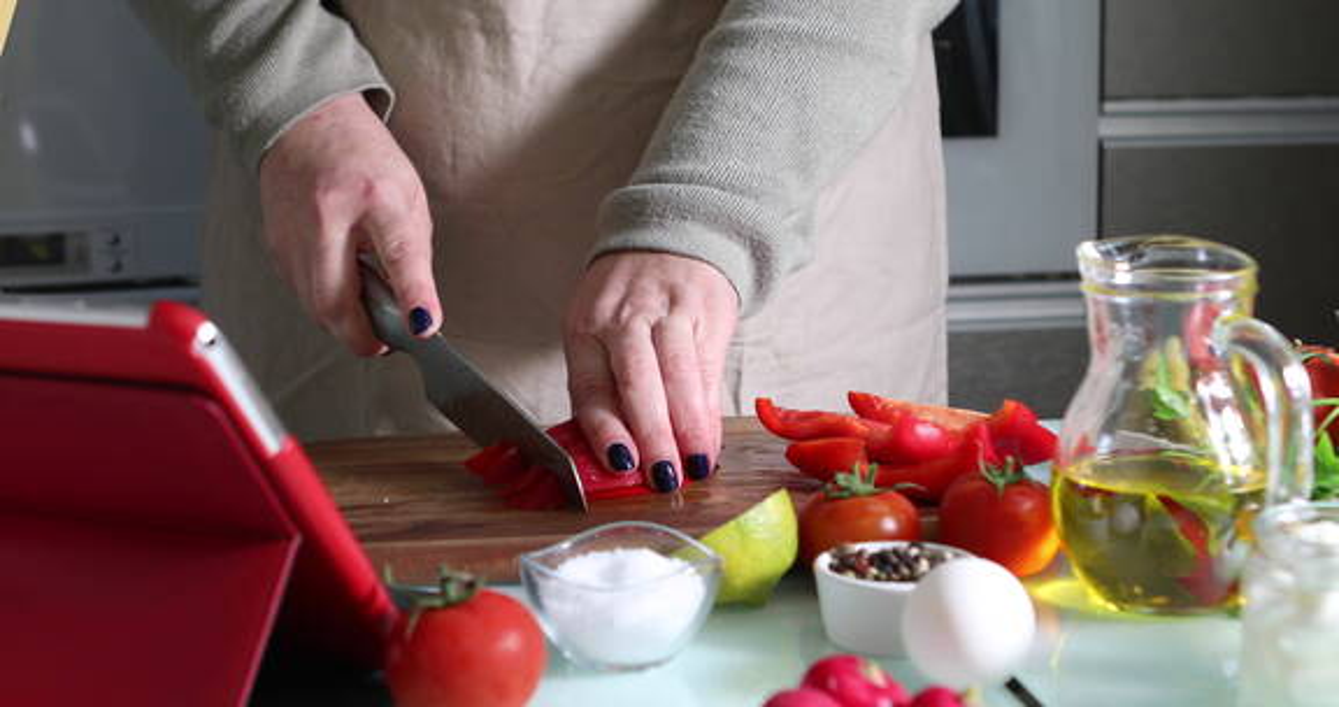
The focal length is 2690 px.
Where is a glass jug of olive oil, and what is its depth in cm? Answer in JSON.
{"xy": [1177, 426], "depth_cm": 110.3}
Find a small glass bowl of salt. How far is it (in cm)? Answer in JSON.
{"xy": [621, 594], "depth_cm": 104.9}
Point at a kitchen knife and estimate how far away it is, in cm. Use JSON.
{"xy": [466, 389], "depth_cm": 136.8}
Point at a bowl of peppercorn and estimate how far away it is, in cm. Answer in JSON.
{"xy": [872, 591], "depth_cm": 108.0}
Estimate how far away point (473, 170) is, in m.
1.578
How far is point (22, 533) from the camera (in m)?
1.026
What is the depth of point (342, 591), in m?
1.002
